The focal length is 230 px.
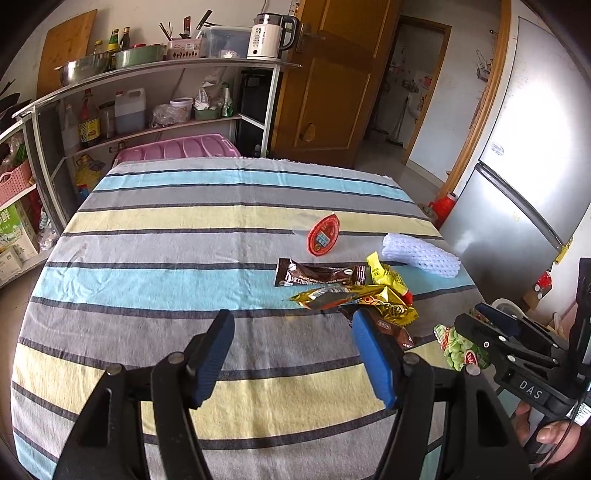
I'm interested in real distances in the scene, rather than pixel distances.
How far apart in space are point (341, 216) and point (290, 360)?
207 mm

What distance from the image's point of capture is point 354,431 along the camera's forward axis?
122mm

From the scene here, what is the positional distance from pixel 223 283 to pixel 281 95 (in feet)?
3.66

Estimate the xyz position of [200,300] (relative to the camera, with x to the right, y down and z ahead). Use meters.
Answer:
(-0.077, 0.039, 0.177)

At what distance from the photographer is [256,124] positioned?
3.177ft

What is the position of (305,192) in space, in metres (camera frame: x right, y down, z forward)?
(0.020, -0.092, 0.331)

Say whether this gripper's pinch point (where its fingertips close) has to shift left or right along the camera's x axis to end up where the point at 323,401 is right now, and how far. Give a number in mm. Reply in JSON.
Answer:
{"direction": "right", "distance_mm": 22}

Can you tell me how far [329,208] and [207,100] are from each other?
980mm

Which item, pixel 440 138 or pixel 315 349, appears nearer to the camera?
pixel 315 349

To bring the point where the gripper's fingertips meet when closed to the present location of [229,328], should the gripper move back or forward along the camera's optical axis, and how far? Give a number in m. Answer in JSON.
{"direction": "back", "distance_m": 0.023}

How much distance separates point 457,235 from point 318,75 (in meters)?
1.04

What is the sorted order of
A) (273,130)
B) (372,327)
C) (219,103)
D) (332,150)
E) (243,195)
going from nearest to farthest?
(372,327)
(243,195)
(219,103)
(273,130)
(332,150)

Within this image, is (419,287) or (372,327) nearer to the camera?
(372,327)

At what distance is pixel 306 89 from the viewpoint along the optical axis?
3.200ft

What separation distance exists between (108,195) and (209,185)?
16.4 centimetres

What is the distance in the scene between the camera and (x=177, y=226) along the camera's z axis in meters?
0.23

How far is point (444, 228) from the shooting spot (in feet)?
2.52

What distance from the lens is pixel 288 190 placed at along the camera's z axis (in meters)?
0.33

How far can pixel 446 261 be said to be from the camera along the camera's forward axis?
237 mm

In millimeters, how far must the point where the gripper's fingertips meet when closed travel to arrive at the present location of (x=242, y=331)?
58

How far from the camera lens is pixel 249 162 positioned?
1.206 feet

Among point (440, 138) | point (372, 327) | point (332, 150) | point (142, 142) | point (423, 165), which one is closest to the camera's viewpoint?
point (372, 327)

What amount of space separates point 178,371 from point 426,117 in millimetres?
2789

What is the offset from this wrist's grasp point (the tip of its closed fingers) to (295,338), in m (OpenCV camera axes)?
(0.003, 0.032, 0.040)

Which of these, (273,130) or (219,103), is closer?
(219,103)

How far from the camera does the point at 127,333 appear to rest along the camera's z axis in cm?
13.9

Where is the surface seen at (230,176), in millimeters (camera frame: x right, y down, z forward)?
(-94, -119, 325)
